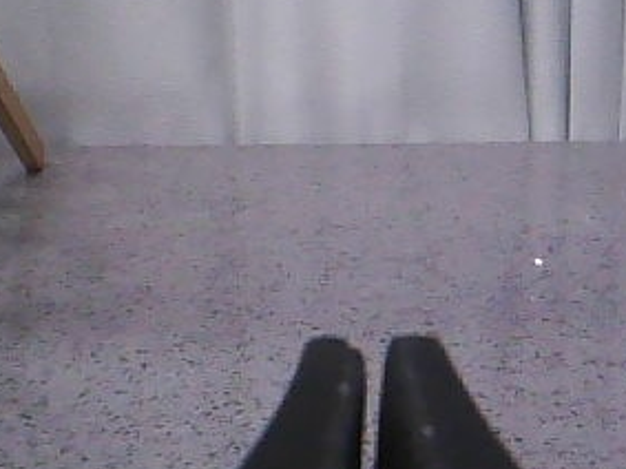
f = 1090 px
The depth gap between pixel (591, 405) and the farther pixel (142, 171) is 27.5 cm.
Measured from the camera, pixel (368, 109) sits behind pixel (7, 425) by 30.4 cm.
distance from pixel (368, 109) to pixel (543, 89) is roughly 11.8 cm
